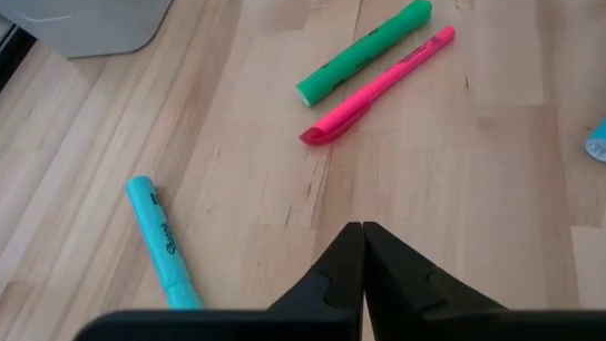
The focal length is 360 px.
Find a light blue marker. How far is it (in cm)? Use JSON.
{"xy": [158, 240], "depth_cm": 23.0}
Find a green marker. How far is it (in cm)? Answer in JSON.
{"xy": [364, 51], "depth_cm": 26.3}
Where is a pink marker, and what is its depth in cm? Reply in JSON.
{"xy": [378, 84], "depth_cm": 25.2}
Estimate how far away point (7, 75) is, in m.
0.392
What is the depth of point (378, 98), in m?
0.257
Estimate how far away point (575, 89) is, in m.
0.223
